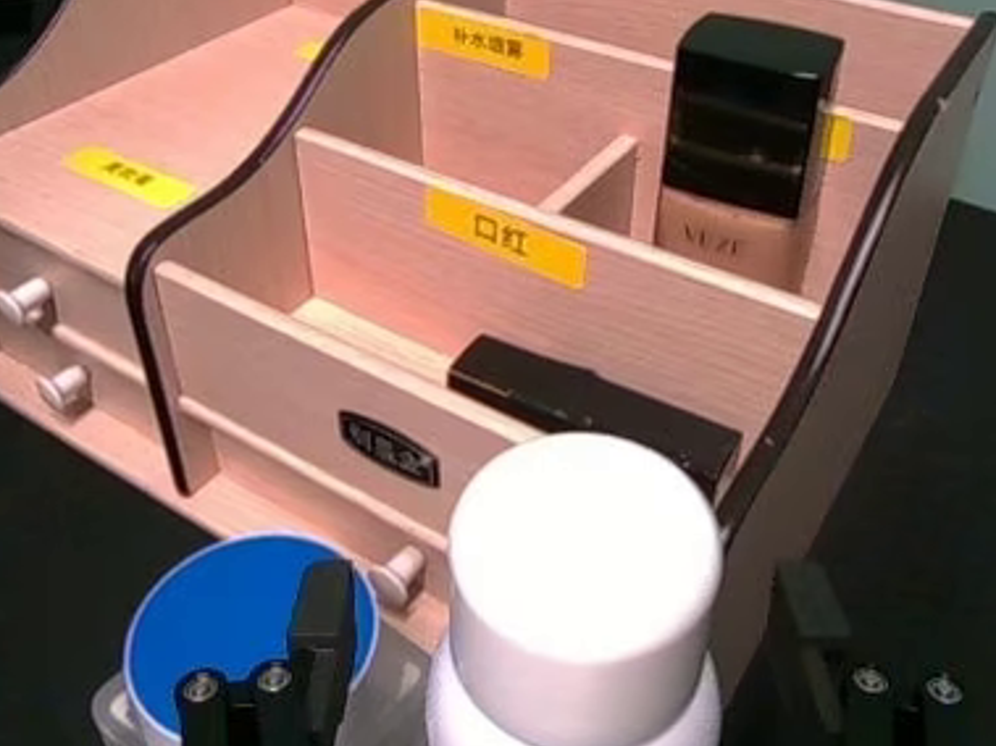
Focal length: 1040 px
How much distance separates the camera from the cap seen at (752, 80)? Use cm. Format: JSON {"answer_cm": 24.8}
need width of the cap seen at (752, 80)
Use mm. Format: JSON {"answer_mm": 36}
